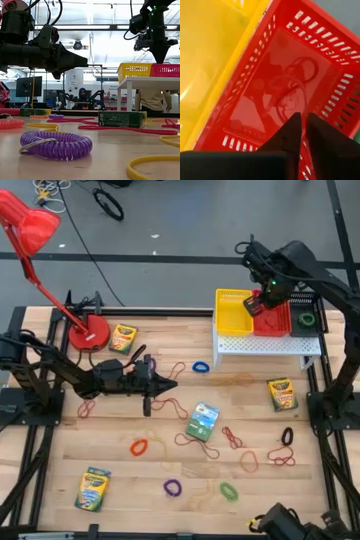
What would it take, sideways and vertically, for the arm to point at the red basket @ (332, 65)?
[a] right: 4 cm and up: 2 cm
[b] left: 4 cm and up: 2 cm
[a]

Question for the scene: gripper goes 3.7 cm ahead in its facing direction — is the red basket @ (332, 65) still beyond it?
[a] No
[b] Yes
[b]

